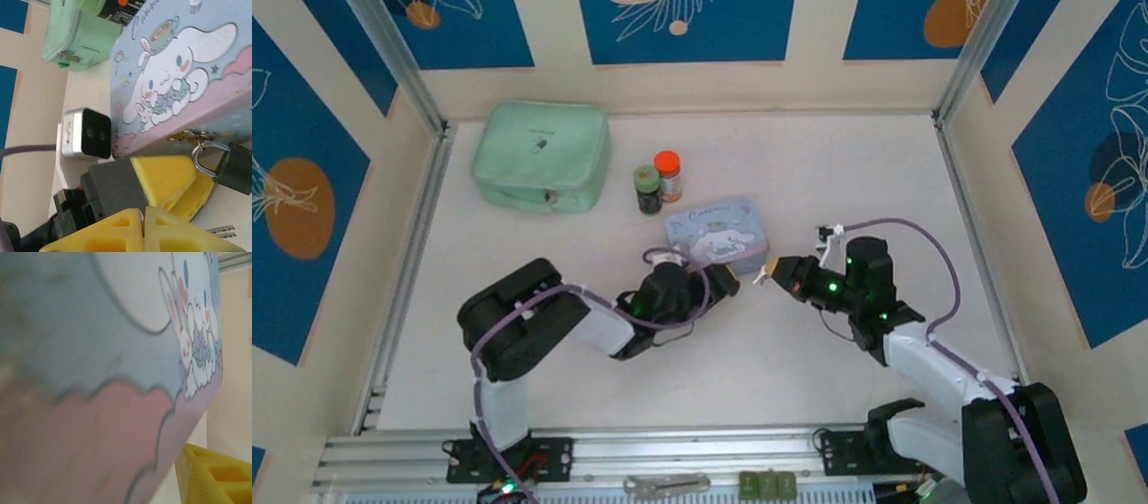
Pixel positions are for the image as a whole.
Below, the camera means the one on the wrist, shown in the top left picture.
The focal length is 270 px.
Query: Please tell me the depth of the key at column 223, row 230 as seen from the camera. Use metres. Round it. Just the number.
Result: 0.21
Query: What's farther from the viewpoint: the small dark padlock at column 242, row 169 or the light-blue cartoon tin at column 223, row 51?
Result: small dark padlock
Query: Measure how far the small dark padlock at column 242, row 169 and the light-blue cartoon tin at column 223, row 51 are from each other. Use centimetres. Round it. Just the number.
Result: 9
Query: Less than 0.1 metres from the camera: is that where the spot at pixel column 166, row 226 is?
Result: Yes
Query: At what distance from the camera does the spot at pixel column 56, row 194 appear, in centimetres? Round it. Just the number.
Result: 20
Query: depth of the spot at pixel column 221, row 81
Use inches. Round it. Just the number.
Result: 6
